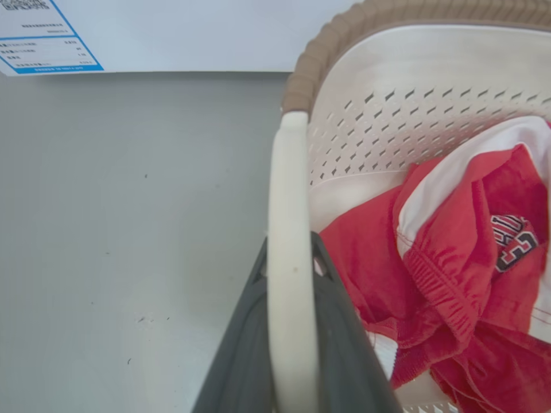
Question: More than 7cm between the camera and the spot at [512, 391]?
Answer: Yes

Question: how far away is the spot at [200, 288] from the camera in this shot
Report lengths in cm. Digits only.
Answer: 22.7

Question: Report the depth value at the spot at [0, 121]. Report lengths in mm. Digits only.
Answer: 239

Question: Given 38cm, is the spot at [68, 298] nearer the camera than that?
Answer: Yes

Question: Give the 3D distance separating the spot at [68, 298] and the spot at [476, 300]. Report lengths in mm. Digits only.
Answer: 280

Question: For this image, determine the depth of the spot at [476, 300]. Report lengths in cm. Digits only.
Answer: 14.5

